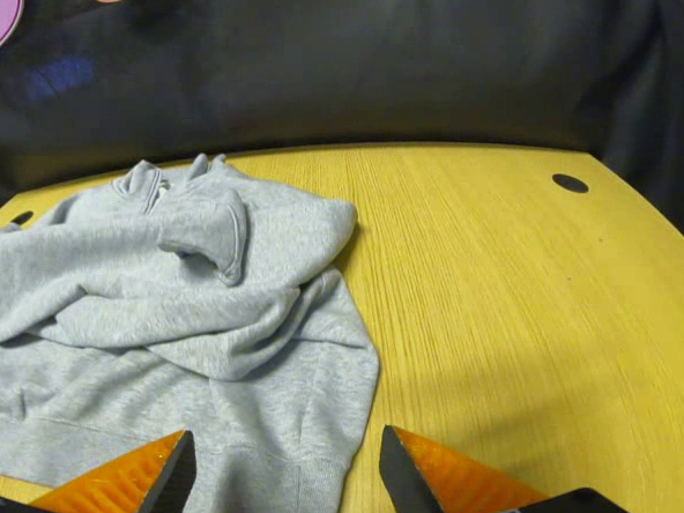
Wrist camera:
<question>distance from camera to the spot at pixel <432, 495>? Measure in mm. Roughly is fine. Reply in plain English.</question>
<answer>Somewhere near 89 millimeters.</answer>
<question>Compute the depth of the spot at pixel <205, 495> in camera coordinates. Measure in mm. Roughly is fine. Reply in plain English.</question>
<answer>I'd estimate 147 millimeters.</answer>
<question>Please determine how far apart the spot at pixel <496, 366> and the spot at pixel <236, 438> are. Measure in mm. Roughly is fine. Reply in plain English.</question>
<answer>Estimated: 180 millimeters.</answer>
<question>What's the spatial distance between the spot at pixel <205, 495> and the spot at pixel <270, 148>? Measure in mm. Roughly is fine. Reply in plain English.</question>
<answer>549 millimeters</answer>
<question>How far is the spot at pixel <369, 103> from the spot at pixel <326, 483>? Measure in mm. Roughly is fine. Reply in plain English.</question>
<answer>536 millimeters</answer>
